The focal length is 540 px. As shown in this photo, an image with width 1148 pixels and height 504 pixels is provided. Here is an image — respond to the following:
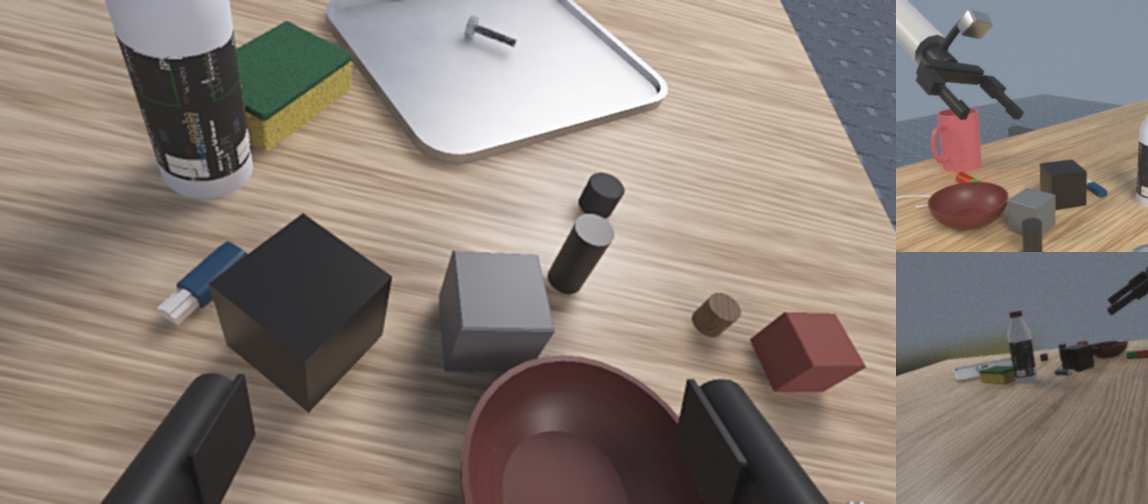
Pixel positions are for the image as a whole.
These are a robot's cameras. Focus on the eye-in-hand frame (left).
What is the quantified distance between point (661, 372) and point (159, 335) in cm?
27.6

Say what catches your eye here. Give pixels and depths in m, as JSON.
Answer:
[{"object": "block", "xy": [493, 312], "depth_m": 0.265}, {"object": "bottle", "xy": [188, 90], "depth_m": 0.275}, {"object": "plug", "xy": [197, 283], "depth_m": 0.284}, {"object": "cube", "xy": [303, 308], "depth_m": 0.237}, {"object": "cylinder", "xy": [580, 254], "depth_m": 0.310}, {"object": "bowl", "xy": [573, 440], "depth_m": 0.278}]

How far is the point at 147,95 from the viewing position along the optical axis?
0.909ft

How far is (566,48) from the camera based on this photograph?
51.5 centimetres

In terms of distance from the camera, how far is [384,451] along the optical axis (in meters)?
0.262

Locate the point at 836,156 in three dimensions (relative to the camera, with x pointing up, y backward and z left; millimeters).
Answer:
(86, -489, -350)

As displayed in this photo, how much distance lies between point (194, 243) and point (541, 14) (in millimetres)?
407

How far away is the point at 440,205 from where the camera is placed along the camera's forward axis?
0.367 m

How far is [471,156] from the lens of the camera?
15.43 inches

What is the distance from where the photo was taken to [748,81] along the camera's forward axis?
1.782 feet

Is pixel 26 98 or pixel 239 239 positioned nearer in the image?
pixel 239 239

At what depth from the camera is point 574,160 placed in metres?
0.421

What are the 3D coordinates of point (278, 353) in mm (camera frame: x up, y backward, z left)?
(-44, -236, 73)

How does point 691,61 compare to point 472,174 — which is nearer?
point 472,174

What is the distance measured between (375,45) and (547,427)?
342mm

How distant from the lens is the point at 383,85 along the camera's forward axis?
0.418 meters

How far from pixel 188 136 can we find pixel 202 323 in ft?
0.333

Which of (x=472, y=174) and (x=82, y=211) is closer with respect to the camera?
(x=82, y=211)
